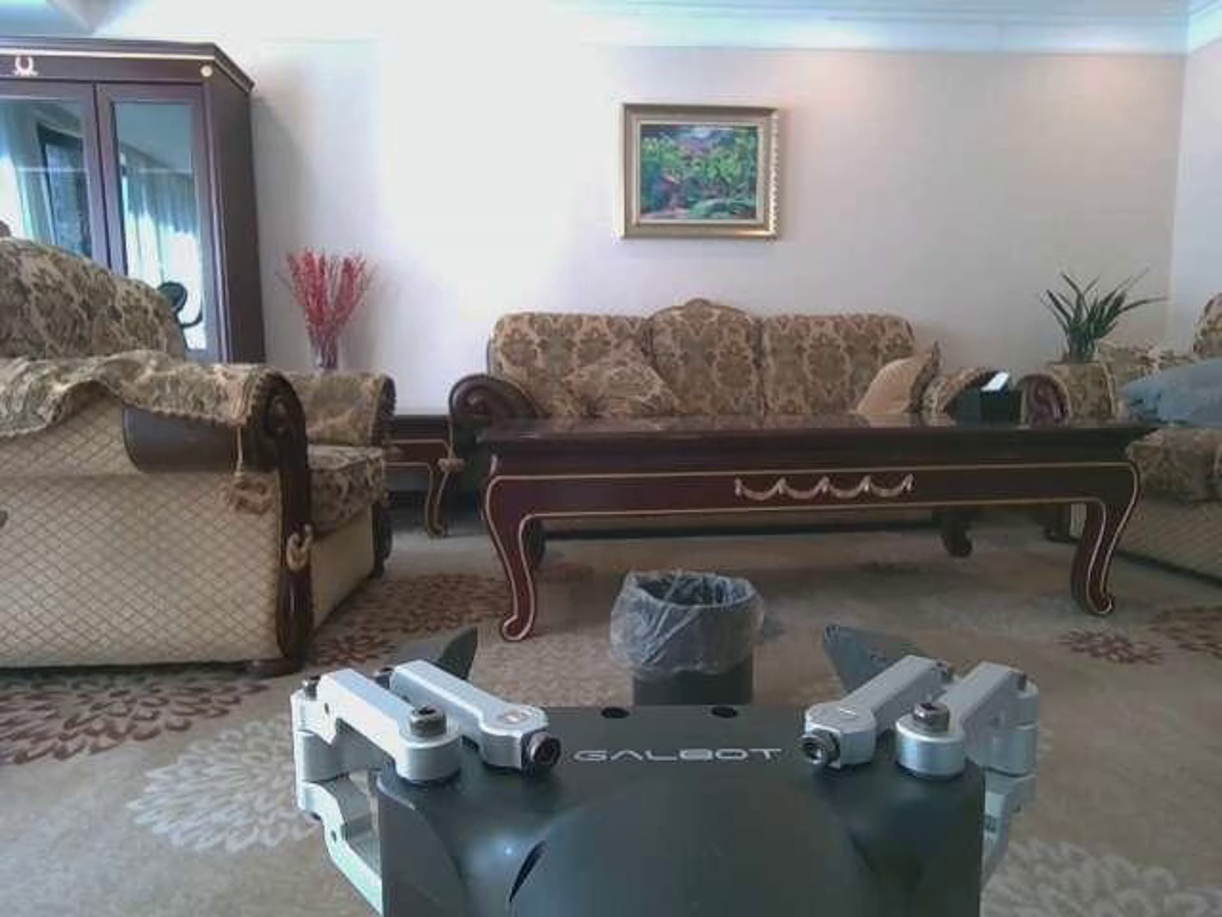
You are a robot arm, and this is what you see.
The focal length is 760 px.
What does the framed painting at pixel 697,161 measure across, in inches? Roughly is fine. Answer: Around 31 in across.
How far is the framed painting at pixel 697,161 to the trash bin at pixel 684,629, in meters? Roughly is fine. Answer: approx 3.13 m
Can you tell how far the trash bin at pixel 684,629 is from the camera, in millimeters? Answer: 1238 mm, roughly.
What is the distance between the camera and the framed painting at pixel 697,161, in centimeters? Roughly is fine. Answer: 377 cm from the camera.
